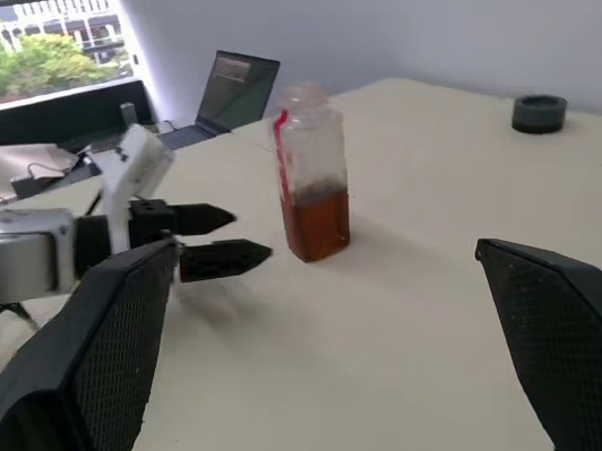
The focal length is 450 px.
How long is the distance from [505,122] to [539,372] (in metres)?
0.626

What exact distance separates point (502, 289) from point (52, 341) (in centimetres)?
8.4

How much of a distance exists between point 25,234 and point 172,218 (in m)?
0.105

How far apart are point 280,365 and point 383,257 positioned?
14.6cm

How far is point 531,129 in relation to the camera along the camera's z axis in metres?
0.584

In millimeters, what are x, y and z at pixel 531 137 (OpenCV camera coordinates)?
(298, -115, 586)

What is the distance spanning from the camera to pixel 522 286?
0.087 m

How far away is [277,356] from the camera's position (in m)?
0.323

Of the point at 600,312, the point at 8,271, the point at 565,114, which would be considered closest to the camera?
the point at 600,312

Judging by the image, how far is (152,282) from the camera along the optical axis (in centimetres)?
8.3

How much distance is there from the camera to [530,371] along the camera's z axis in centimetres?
8.5

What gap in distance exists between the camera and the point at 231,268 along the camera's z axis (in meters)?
0.349

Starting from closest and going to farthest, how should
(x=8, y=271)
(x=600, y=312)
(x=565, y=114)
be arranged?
1. (x=600, y=312)
2. (x=8, y=271)
3. (x=565, y=114)

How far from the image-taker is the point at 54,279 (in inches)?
12.01

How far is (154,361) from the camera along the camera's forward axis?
0.082 metres

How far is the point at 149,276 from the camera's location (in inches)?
3.21

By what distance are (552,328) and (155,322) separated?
0.229 ft

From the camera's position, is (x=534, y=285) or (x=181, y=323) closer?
(x=534, y=285)

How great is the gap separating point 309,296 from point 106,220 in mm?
169

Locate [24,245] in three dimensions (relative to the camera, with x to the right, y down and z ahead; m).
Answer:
(-0.183, 0.014, 0.286)

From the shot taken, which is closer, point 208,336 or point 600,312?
point 600,312

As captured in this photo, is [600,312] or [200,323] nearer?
[600,312]

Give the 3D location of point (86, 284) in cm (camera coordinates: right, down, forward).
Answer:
(-3.6, 1.0, 7.3)
